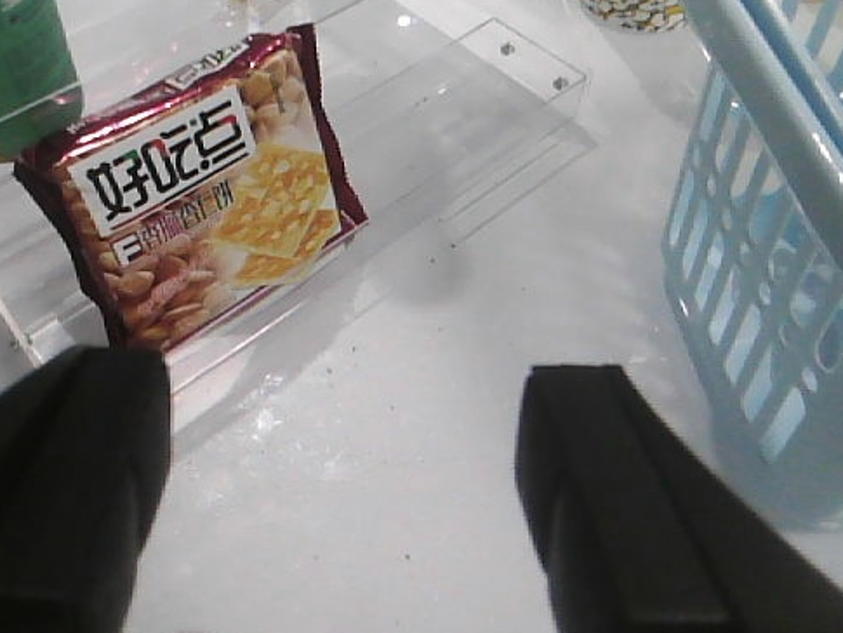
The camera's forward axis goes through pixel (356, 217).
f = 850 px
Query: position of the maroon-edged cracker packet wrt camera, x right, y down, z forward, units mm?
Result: -69, -9, 373
